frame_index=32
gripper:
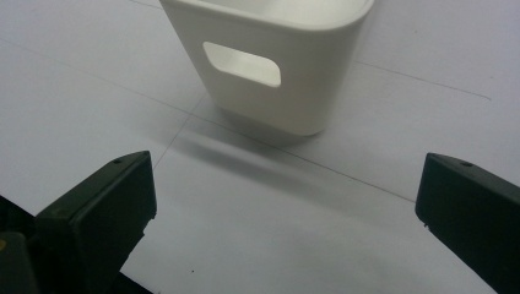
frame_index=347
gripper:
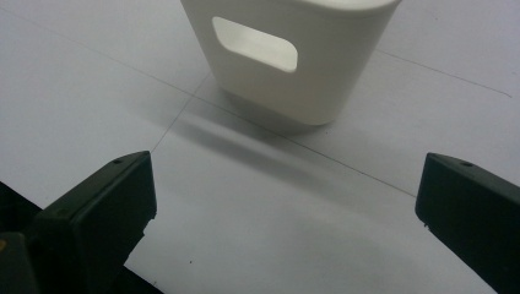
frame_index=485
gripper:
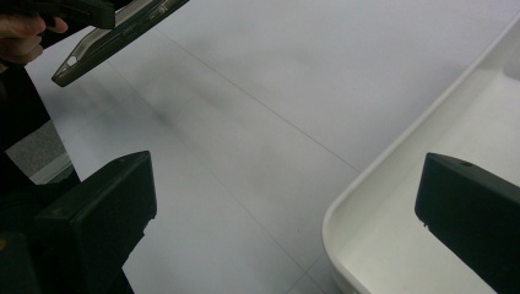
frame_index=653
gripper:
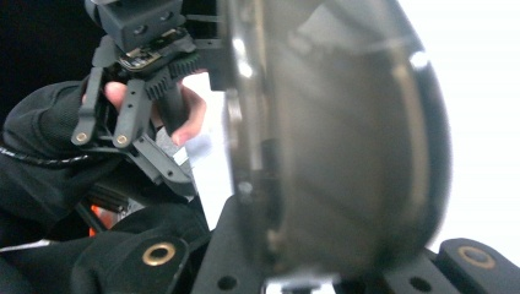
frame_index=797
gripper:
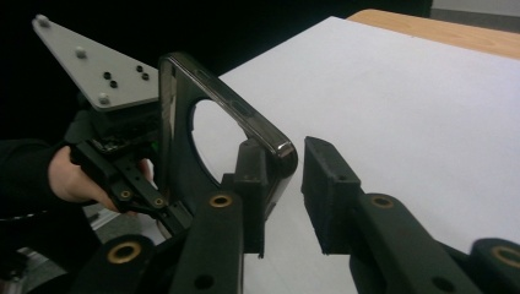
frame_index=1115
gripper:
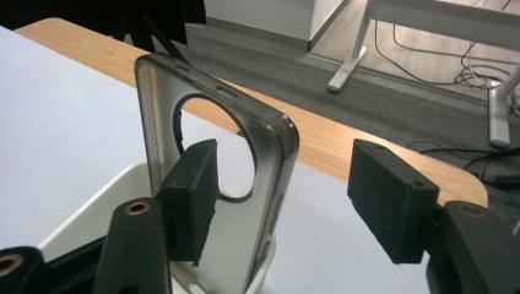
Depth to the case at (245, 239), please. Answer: 0.127 m.
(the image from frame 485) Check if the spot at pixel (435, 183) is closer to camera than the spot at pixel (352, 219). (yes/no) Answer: Yes
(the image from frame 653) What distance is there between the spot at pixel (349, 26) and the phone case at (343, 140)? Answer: Looks like 0.027 m.
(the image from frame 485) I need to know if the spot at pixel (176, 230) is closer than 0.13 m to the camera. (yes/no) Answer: No
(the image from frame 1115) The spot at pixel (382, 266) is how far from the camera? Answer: Its depth is about 0.210 m.
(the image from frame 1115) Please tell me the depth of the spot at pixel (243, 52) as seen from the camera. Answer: Estimated at 1.619 m.
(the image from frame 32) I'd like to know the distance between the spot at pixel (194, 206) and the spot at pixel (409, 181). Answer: Around 0.135 m, point to point.
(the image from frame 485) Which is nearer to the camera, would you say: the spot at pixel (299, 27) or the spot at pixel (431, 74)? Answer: The nearer one is the spot at pixel (431, 74).
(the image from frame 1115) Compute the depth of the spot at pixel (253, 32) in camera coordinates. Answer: Close to 1.694 m.
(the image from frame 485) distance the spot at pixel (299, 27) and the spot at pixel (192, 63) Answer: It's about 0.155 m.
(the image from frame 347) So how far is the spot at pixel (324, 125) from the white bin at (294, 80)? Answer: Around 0.057 m, point to point.
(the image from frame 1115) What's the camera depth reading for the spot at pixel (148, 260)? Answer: The camera is 0.050 m from the spot at pixel (148, 260).
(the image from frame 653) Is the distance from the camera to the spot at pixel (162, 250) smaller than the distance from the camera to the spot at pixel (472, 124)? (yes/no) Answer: Yes
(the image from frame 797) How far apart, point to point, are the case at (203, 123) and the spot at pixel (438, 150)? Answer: roughly 0.320 m
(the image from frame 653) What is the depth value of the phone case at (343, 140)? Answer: Close to 0.060 m.
